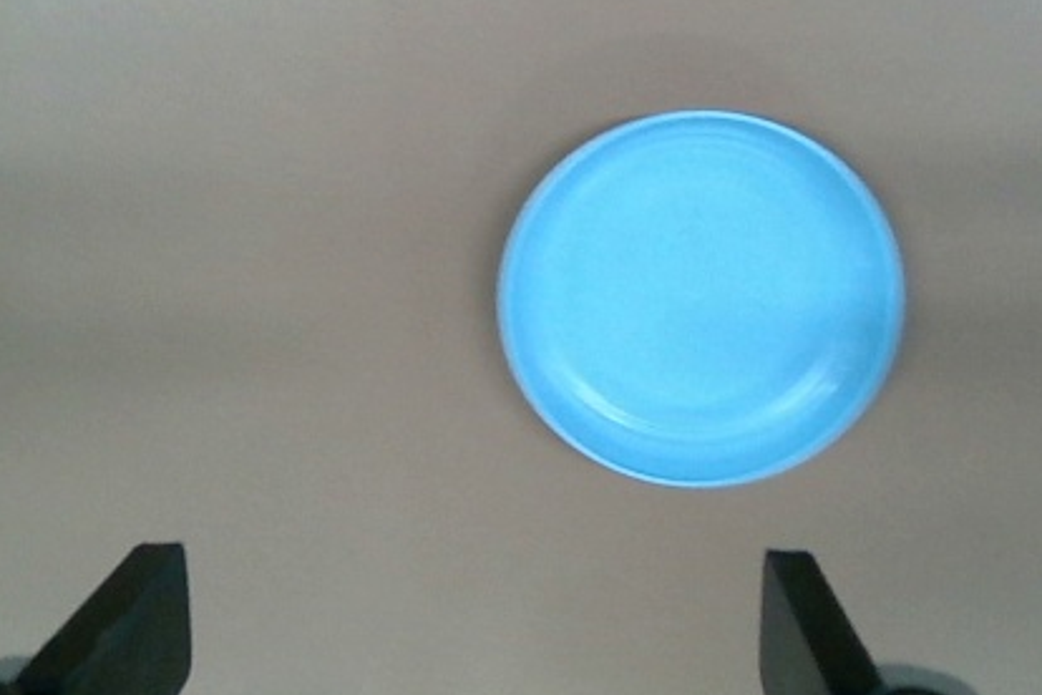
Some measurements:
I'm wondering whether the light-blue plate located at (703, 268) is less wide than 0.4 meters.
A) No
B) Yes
B

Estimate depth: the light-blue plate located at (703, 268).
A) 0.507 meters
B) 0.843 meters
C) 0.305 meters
A

